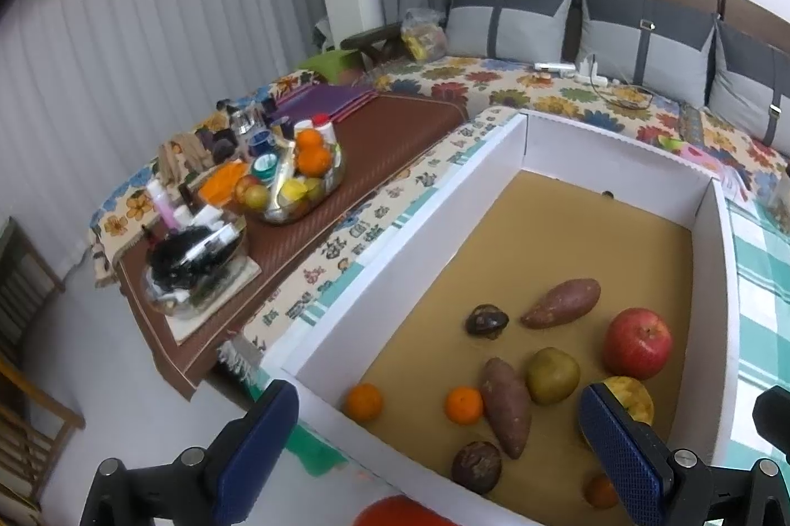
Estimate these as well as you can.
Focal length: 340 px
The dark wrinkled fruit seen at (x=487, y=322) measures 3.7 cm across.
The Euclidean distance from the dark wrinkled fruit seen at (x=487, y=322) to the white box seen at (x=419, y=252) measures 9.2 cm.
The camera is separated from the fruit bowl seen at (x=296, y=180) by 56.8 cm.
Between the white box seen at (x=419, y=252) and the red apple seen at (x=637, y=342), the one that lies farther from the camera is the white box.
